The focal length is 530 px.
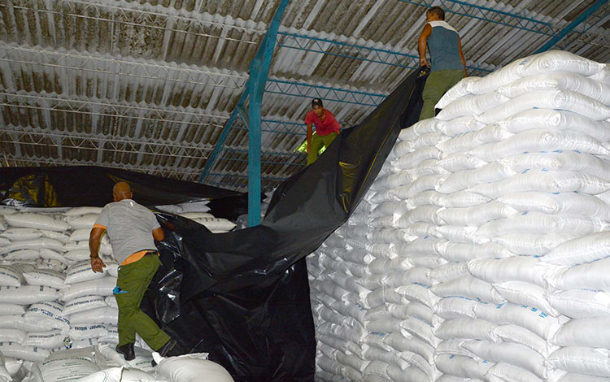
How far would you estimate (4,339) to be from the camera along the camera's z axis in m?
4.16

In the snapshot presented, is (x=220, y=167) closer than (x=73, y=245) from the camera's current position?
No

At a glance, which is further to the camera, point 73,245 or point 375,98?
point 375,98

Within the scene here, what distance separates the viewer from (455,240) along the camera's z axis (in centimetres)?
320

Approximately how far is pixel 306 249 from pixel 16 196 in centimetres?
308

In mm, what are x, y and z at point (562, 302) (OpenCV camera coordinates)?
(1134, 493, 2328)

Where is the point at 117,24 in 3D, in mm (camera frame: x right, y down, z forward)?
(-2278, -2021, 6422)

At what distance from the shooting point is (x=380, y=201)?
166 inches

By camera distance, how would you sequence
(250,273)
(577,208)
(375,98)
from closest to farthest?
(577,208), (250,273), (375,98)

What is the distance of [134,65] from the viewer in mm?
7168

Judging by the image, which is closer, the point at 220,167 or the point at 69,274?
the point at 69,274

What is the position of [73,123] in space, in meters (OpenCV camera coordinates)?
(-3.85, -1.12, 8.80)

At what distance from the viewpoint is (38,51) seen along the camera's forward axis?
6688 mm

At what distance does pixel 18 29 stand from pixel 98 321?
4028mm

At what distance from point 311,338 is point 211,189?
208 cm

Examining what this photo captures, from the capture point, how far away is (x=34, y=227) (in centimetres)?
486

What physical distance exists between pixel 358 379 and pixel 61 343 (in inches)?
95.4

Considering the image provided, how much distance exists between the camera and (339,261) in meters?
4.78

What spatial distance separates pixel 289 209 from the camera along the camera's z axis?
14.2 feet

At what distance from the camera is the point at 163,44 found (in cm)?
684

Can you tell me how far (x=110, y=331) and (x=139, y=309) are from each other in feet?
2.39

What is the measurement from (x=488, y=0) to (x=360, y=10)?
1.60 meters

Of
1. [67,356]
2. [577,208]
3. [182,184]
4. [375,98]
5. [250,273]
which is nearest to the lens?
[577,208]
